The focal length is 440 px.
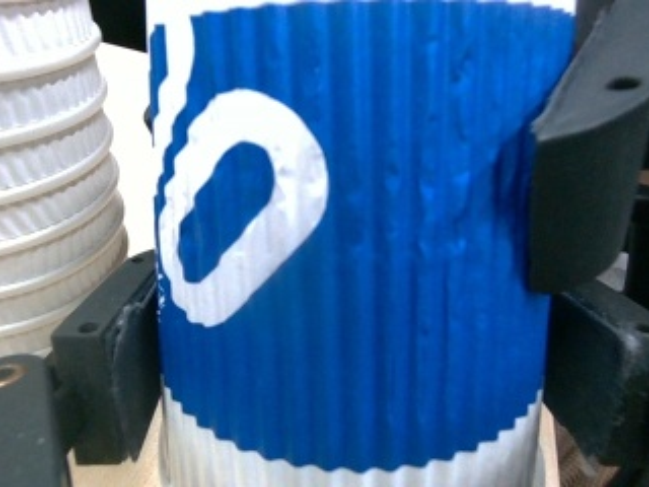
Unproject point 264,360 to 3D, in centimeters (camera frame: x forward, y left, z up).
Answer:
(6.0, 0.8, -1.6)

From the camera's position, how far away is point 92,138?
12.4cm

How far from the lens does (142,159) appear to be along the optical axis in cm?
34.2

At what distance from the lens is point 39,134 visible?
105mm

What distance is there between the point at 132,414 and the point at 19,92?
0.079m

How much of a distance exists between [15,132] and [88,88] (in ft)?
0.085

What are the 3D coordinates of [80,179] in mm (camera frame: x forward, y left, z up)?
(123, 71, 19)

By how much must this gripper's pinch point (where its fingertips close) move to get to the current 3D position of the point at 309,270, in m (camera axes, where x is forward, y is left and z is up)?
(-0.058, 0.004, 0.004)

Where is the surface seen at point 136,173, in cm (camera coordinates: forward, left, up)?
(32.3, 14.2, 5.3)

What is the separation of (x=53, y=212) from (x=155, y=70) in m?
0.080

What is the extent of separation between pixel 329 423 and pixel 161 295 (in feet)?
0.109

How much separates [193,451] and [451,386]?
4.1 cm

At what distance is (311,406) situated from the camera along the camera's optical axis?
60 millimetres

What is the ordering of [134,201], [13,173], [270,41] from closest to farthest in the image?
[270,41] → [13,173] → [134,201]

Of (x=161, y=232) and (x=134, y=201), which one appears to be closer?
(x=161, y=232)

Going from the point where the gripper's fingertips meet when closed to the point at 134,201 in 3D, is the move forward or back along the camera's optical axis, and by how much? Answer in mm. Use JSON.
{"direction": "forward", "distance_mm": 181}

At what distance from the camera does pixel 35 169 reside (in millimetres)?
108

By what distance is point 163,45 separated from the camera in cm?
5.7

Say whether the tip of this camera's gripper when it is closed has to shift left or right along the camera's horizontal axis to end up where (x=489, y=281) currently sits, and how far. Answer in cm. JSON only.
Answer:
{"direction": "right", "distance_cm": 1.9}

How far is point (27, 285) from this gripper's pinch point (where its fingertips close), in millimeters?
88

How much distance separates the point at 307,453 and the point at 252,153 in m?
0.042

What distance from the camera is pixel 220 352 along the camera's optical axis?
0.063m

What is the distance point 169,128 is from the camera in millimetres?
59

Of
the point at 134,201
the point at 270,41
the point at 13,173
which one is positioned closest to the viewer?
the point at 270,41

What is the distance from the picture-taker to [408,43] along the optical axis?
0.048 m

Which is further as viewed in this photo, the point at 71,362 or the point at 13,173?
the point at 13,173

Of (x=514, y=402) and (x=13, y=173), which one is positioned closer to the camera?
(x=514, y=402)
